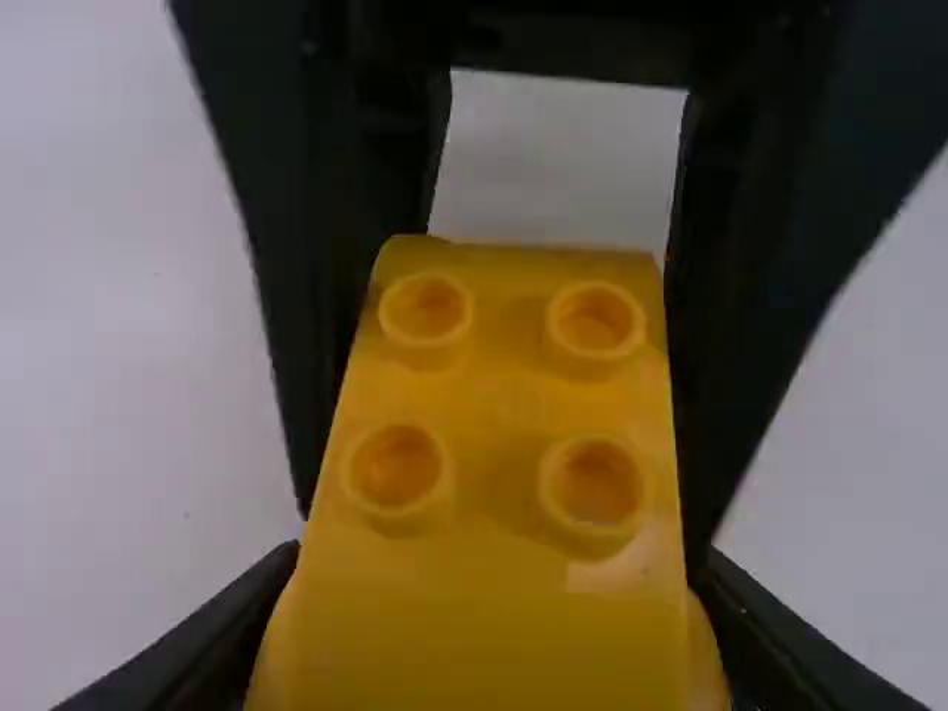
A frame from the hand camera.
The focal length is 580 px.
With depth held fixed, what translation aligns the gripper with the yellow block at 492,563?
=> 0.0 cm to the right, 3.5 cm up
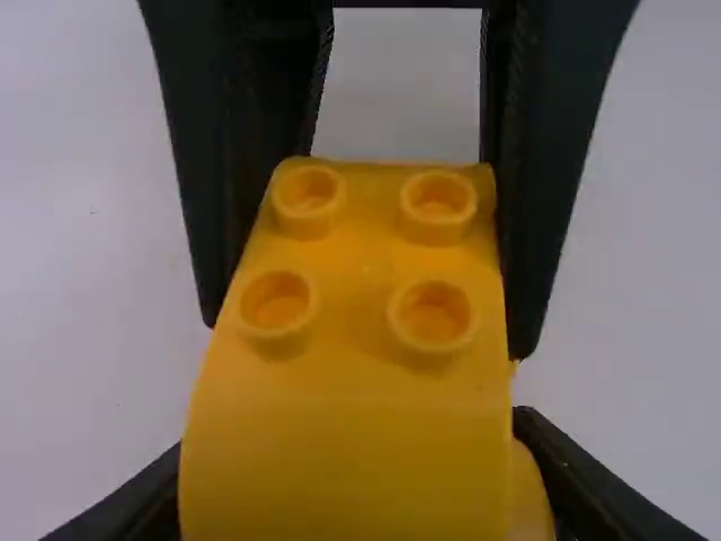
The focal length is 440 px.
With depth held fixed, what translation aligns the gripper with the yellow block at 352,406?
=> 0.2 cm to the left, 4.0 cm up
